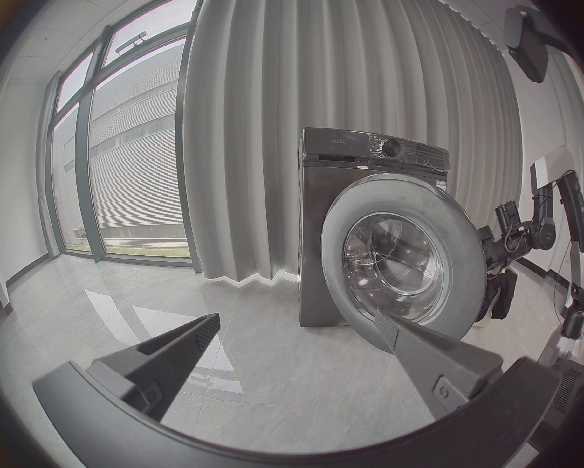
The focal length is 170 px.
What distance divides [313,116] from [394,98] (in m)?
0.530

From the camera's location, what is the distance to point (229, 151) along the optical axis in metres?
0.814

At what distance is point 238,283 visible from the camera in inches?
43.21

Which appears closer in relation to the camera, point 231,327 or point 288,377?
point 288,377

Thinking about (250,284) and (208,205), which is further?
(250,284)

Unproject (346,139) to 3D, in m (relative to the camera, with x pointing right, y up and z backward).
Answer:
(0.170, 0.297, -0.460)

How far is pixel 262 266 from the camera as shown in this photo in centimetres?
110.3

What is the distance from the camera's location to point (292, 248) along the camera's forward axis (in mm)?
1059

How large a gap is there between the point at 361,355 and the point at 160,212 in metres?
1.715

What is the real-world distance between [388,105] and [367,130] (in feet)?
0.806

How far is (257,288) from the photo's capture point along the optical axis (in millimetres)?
1044

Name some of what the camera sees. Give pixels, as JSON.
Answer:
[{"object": "door", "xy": [402, 255]}]

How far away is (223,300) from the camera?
3.035 feet

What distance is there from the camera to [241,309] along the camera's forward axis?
86.8cm

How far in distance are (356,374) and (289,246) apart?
77.8cm

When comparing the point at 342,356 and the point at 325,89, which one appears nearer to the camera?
the point at 342,356

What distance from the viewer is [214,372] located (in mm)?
502

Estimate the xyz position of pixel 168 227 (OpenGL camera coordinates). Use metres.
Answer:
(-1.085, 0.057, -1.248)
